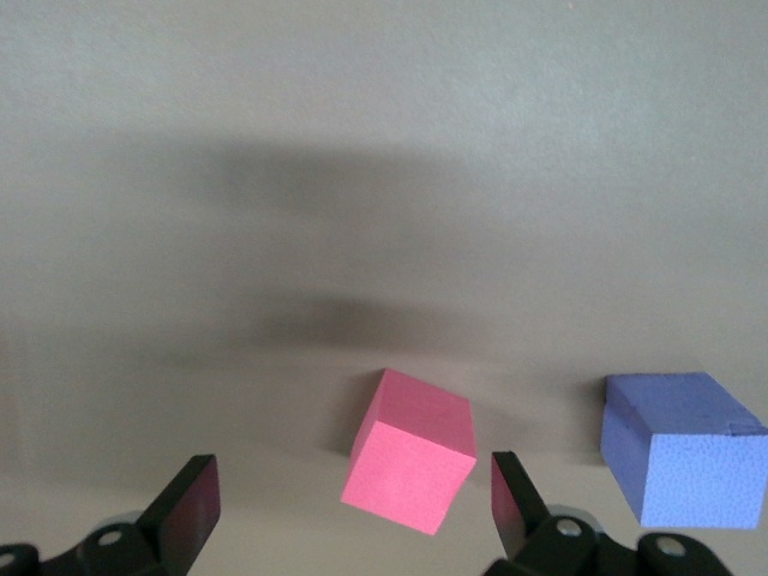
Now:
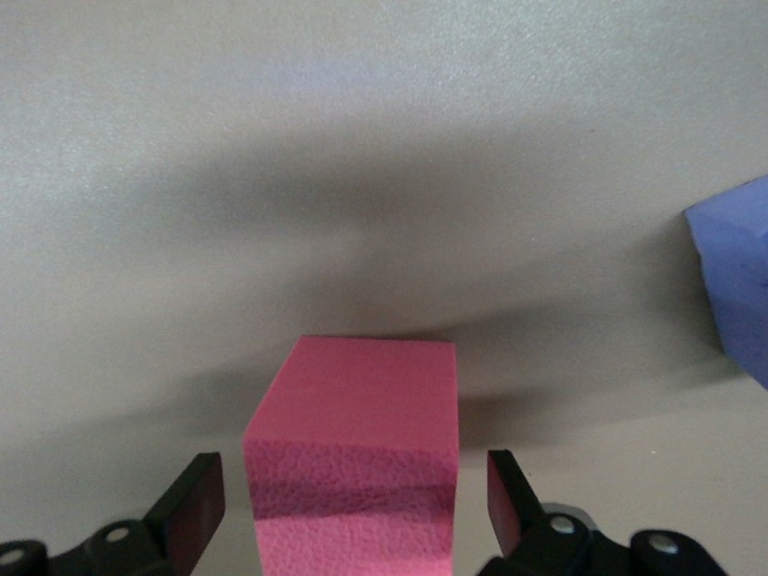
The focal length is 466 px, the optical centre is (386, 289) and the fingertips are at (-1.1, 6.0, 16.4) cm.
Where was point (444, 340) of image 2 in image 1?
[465, 397]
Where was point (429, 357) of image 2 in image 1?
[457, 404]
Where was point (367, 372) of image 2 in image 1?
[431, 403]
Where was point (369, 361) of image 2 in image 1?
[430, 396]
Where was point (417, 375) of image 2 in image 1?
[455, 413]
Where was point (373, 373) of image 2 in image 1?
[434, 404]
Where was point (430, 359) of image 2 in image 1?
[458, 405]
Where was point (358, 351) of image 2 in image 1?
[423, 388]
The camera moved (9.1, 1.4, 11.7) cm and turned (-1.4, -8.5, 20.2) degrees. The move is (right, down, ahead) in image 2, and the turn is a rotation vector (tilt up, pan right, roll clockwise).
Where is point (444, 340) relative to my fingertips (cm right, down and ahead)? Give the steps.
In image 1: (465, 397)
Lens distortion: small
With the camera's turn undone = (465, 397) rotated by (1.4, 8.5, -20.2) degrees = (569, 342)
Shift in x = 569 - 444 = 125 px
Pixels from centre = 569 - 386 = 183 px
Depth = (focal length · move right - pixels from centre · move ahead) / shift = (466 · 9.1 - 183 · 11.7) / 125 = (4240.6 - 2141.1) / 125 = 2099.5 / 125 = 16.8 cm
Right of the camera = (x - centre x) · depth / focal length = (444 - 386) · 16.8 / 466 = 2.1 cm
Down from the camera = (y - centre y) · depth / focal length = (340 - 289) · 16.8 / 466 = 1.8 cm
Offset = (right, down, depth) - fingertips = (2.1, 1.8, 16.8) - (-1.1, 6.0, 16.4) = (3.2, -4.2, 0.4) cm
Between the fingers? no
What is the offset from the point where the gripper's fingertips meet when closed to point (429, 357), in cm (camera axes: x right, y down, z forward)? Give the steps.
In image 1: (457, 404)
Lens distortion: small
With the camera's turn undone = (457, 404) rotated by (1.4, 8.5, -20.2) degrees = (563, 352)
Shift in x = 563 - 429 = 134 px
Pixels from centre = 563 - 386 = 177 px
Depth = (focal length · move right - pixels from centre · move ahead) / shift = (466 · 9.1 - 177 · 11.7) / 134 = (4240.6 - 2070.9) / 134 = 2169.7 / 134 = 16.2 cm
Right of the camera = (x - centre x) · depth / focal length = (429 - 386) · 16.2 / 466 = 1.5 cm
Down from the camera = (y - centre y) · depth / focal length = (357 - 289) · 16.2 / 466 = 2.4 cm
Offset = (right, down, depth) - fingertips = (1.5, 2.4, 16.2) - (-1.1, 6.0, 16.4) = (2.6, -3.6, -0.2) cm
Between the fingers? no
